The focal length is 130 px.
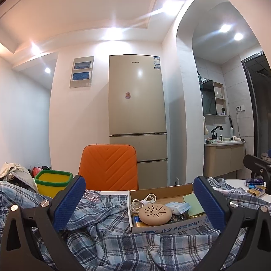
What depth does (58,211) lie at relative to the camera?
5.9 centimetres

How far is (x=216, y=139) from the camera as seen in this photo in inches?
66.22

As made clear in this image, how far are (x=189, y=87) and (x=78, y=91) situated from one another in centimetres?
140.4

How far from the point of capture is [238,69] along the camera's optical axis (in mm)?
1419

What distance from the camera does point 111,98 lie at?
1.098 meters

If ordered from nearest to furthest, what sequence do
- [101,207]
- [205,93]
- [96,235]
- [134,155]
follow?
[96,235] → [101,207] → [134,155] → [205,93]

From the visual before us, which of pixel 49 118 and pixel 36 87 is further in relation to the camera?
pixel 36 87

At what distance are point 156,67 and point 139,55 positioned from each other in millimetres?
217

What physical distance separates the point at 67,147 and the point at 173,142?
140.1 centimetres

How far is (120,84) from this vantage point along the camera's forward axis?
1.107 meters

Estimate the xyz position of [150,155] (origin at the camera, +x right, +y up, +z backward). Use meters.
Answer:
(0.136, -0.177, -1.138)

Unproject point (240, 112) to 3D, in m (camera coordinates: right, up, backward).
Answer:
(1.714, 0.392, -1.565)

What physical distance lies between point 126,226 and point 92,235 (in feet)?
0.327

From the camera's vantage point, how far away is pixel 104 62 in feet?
5.187

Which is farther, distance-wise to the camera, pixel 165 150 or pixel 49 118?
pixel 49 118

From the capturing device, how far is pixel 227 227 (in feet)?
0.135

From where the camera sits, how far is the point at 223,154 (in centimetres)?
130.1
